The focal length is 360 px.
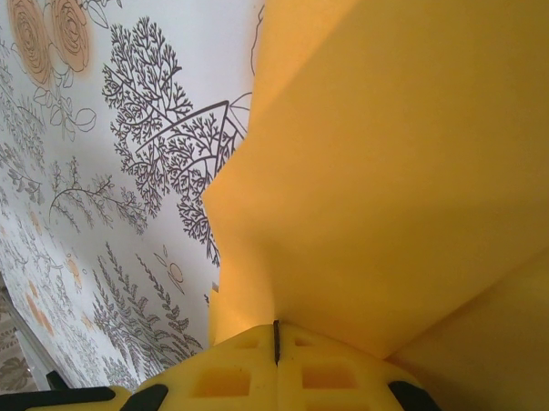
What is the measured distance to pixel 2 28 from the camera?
0.533 feet

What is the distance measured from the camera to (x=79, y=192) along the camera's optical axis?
0.16m

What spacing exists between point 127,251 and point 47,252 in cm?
13.9

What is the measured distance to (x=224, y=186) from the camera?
86 millimetres

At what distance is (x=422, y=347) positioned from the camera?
2.58 inches

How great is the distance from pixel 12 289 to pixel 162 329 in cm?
41.4

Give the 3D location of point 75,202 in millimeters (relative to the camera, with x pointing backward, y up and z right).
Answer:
(-172, 2, -97)

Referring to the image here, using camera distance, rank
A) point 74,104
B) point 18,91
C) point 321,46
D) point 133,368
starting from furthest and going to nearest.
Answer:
point 133,368, point 18,91, point 74,104, point 321,46

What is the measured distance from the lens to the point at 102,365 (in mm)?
246

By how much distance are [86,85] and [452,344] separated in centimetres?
13.3

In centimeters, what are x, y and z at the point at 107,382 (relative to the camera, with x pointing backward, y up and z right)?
(-25.2, -12.7, -12.0)

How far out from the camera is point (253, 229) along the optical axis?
8.3 cm

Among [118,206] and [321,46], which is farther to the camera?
[118,206]

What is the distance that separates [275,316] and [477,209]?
0.186 feet

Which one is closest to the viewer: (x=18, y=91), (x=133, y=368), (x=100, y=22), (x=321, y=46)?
(x=321, y=46)

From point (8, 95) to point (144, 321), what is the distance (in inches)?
5.68

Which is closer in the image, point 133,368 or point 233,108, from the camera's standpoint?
point 233,108

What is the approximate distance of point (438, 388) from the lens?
6.7 centimetres

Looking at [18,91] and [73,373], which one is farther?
[73,373]

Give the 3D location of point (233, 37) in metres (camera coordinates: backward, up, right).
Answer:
(-0.073, 0.035, -0.008)

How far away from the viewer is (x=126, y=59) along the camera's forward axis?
0.10 meters

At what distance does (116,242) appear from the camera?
15.2 cm
